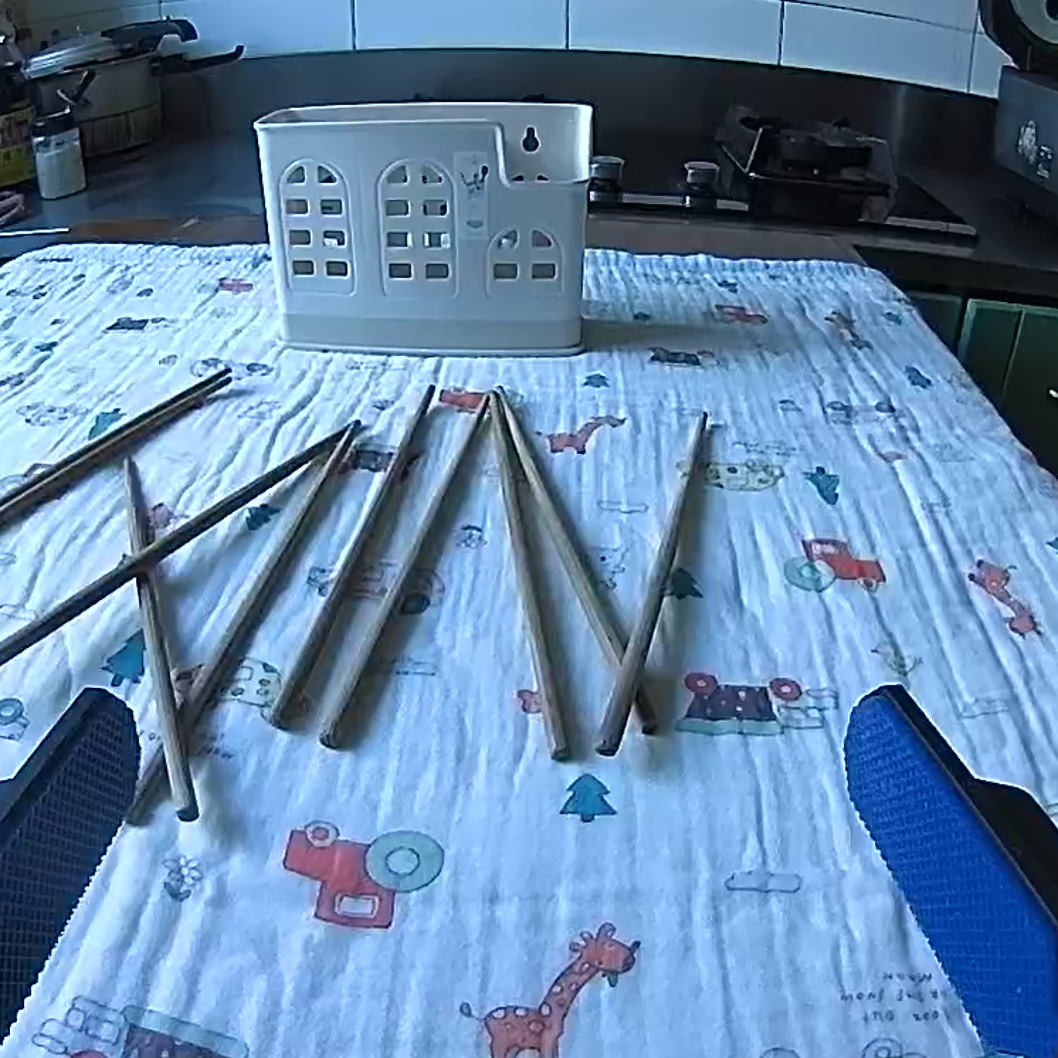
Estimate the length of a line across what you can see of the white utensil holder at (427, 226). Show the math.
Actual size ≈ 18.6 cm
Edges: (270, 227), (585, 227)
Apparent size = 585 − 270 = 315 px
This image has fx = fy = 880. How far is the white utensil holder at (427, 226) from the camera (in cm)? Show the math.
Distance = focal length × actual size / apparent size = 880 × 18.6 / 315 = 52.0 cm
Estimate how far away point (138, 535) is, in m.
0.359
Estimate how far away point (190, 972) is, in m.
0.195
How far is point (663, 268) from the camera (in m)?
0.660
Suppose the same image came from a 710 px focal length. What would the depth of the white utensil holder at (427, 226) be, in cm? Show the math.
Distance = focal length × actual size / apparent size = 710 × 18.6 / 315 = 41.9 cm
